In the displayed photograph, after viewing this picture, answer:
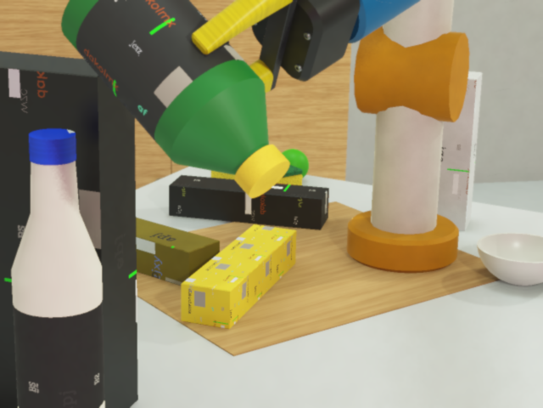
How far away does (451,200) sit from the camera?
51.09 inches

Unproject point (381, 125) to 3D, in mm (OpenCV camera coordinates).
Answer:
(112, -80, 1161)

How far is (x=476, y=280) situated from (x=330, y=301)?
163mm

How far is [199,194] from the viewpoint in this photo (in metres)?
1.311

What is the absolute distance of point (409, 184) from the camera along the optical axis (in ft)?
3.805

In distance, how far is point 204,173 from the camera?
150.8 centimetres

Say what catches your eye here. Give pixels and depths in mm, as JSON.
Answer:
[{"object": "box", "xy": [247, 210], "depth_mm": 1303}]

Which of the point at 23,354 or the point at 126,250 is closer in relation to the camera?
the point at 23,354

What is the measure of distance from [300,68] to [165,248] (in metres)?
0.452

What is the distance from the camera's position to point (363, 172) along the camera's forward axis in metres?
4.770

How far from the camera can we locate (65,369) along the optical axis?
2.499 ft

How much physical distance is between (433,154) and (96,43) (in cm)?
57.4

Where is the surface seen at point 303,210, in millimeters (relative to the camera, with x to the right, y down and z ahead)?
(36, 7, 1288)

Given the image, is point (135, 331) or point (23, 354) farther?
point (135, 331)

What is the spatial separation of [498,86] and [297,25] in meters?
4.228

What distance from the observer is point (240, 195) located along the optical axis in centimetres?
130.0

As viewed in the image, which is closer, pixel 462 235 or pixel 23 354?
pixel 23 354

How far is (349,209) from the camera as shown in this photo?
136.8 centimetres
